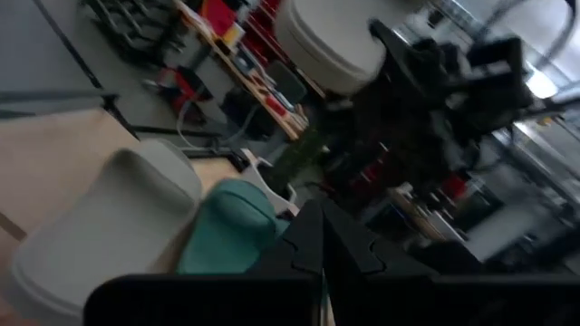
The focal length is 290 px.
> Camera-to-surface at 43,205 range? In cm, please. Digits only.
26.6
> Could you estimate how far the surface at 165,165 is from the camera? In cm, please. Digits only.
33.2
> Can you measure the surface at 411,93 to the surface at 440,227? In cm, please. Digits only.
249.5
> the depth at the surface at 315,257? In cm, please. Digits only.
6.5
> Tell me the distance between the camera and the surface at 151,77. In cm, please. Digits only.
318.9
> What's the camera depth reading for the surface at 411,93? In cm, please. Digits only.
25.9
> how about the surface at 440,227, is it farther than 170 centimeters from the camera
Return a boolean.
True
